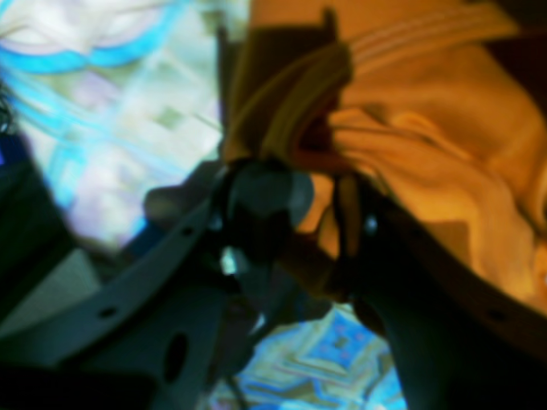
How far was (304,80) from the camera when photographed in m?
0.10

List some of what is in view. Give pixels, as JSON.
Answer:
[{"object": "T-shirt", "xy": [447, 171]}]

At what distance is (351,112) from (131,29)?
0.08 m

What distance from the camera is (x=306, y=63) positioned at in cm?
10.0

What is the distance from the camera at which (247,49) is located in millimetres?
103

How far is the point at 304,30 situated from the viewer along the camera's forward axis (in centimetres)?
9.9

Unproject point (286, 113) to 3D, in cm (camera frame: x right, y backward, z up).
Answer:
(0.4, -10.1, 3.0)

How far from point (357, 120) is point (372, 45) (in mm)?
24

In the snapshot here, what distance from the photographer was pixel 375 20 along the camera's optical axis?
0.10 meters

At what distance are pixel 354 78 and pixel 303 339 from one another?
127 mm

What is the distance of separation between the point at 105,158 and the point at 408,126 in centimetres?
11.1

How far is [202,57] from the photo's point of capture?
4.24 inches

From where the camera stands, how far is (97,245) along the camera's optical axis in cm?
12.5

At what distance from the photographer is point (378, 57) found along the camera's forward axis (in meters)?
0.10

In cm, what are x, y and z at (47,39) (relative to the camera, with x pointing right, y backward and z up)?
(-6.8, -10.0, 5.1)
